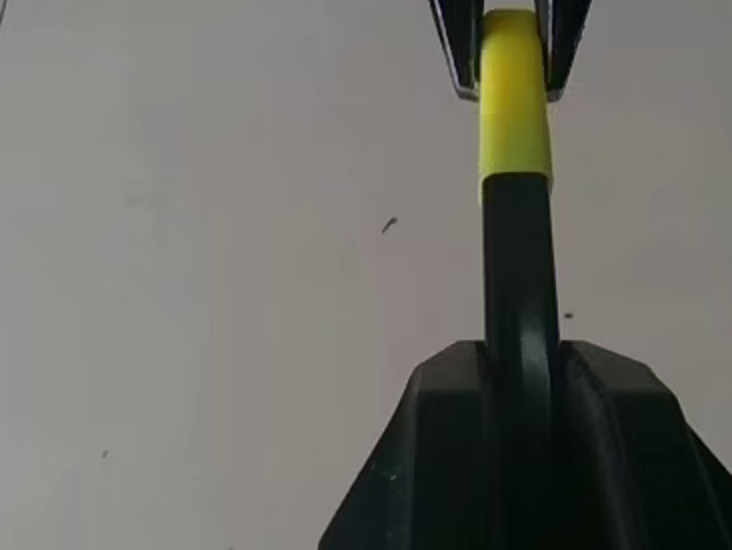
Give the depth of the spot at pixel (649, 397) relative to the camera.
Around 72 mm.
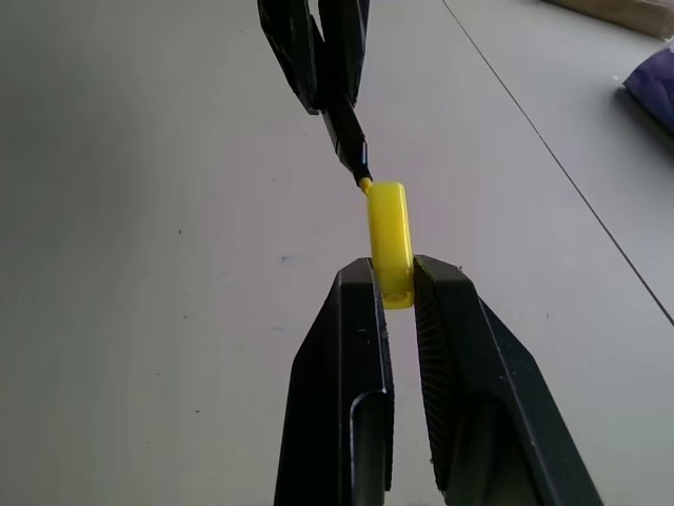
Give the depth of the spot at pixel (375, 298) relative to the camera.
Around 74 mm.
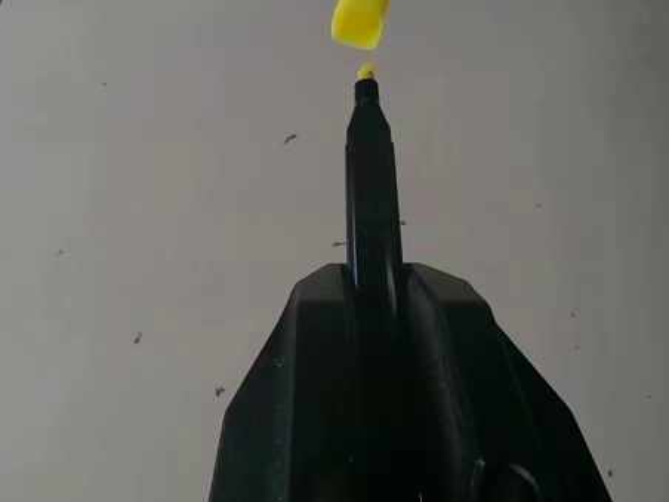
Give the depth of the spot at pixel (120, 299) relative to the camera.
Around 195 mm.
